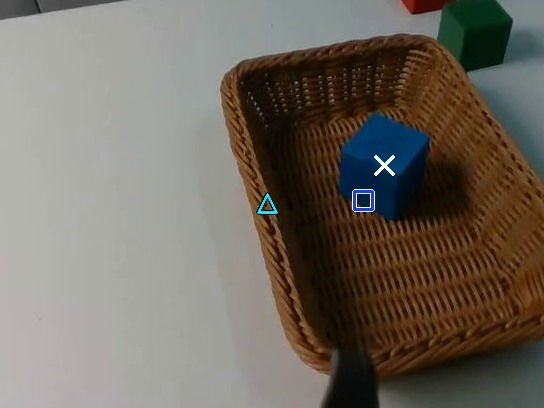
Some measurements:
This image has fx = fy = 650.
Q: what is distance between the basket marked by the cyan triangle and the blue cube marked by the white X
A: roughly 9.0cm
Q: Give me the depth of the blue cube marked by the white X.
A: It's 47.1cm away.
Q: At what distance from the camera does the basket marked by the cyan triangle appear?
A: Depth: 45.3cm.
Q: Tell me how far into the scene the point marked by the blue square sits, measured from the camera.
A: Close to 50.7cm.
